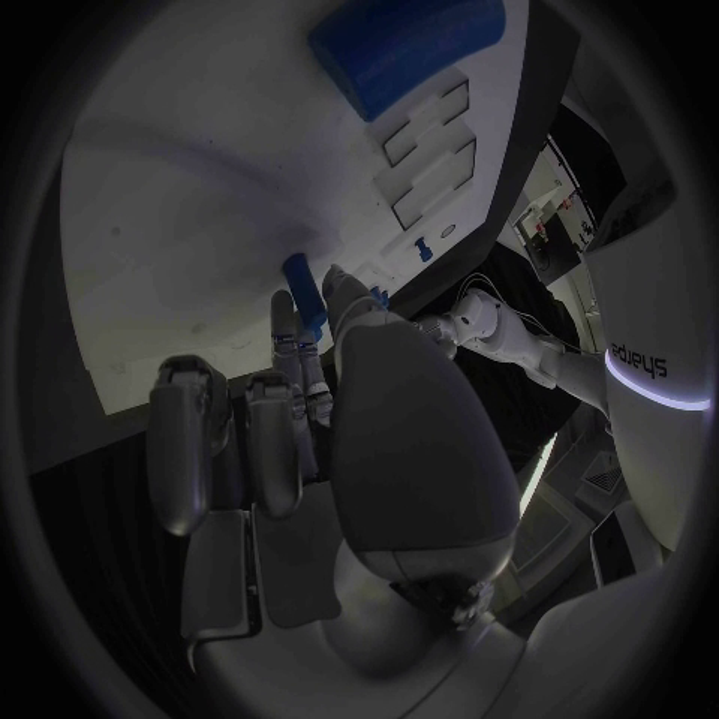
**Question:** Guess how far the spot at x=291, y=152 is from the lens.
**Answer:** 69 mm

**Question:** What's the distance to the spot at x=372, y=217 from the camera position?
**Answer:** 141 mm

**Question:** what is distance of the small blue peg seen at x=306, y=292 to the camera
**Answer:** 110 mm

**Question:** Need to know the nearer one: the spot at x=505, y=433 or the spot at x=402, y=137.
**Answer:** the spot at x=402, y=137

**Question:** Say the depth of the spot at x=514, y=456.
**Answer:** 1152 mm

